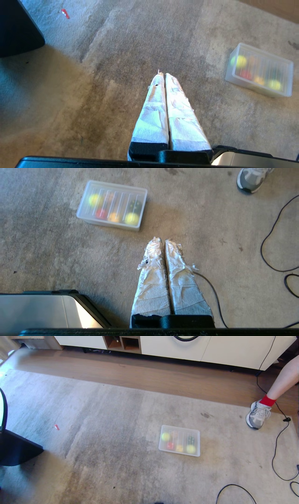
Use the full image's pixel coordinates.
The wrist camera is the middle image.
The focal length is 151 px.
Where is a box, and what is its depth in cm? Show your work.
Position in the image: (109, 223)
Edges: (80, 200), (143, 210)
Apparent size = √((143 - 80)² + (210 - 200)²) = 64 px
Actual size ≈ 27.9 cm
Depth = focal length × actual size / apparent size = 151 × 27.9 / 64 = 65.8 cm
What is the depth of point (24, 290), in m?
0.643
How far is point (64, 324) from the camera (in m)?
0.379
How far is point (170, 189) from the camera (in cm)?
73.4
